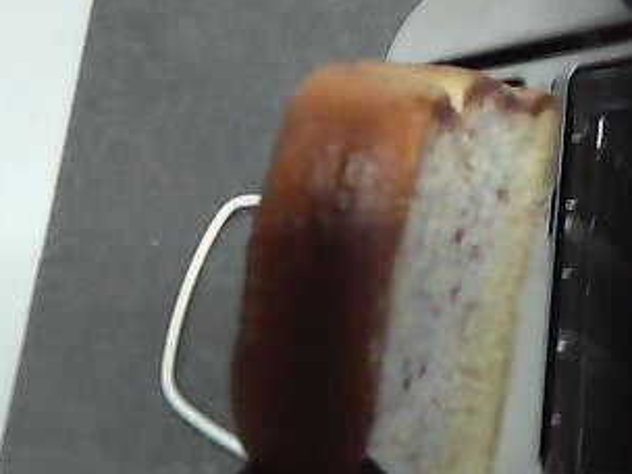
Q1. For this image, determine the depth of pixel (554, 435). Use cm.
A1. About 29.9 cm

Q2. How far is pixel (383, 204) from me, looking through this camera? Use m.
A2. About 0.106 m

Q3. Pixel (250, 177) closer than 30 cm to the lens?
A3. No

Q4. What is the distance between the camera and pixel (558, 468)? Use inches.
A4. About 11.6 in

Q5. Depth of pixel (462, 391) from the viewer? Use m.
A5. About 0.140 m

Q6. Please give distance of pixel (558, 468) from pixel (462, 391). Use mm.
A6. About 172 mm

